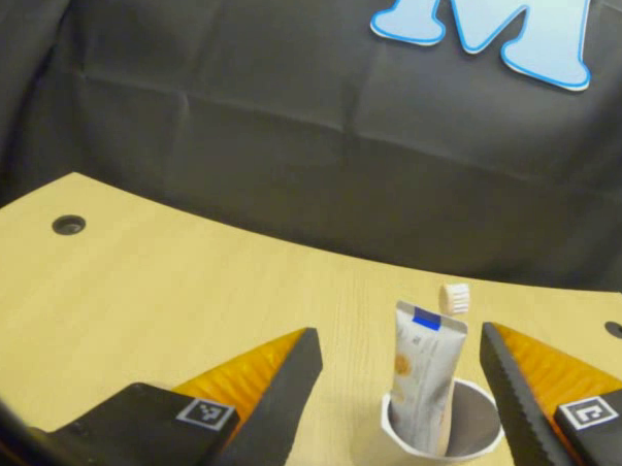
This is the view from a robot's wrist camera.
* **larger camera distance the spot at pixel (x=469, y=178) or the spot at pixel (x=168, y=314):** The spot at pixel (x=469, y=178).
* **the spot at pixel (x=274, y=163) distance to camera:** 24 inches.
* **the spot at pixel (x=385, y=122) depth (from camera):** 21 inches.
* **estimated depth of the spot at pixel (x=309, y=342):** 6 inches.
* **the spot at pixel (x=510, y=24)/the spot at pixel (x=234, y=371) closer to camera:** The spot at pixel (x=234, y=371).
